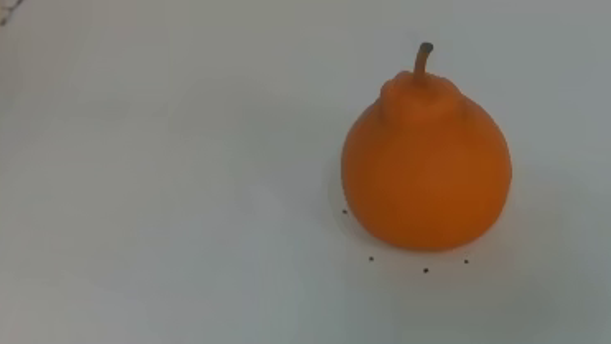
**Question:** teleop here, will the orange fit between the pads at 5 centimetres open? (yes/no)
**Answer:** no

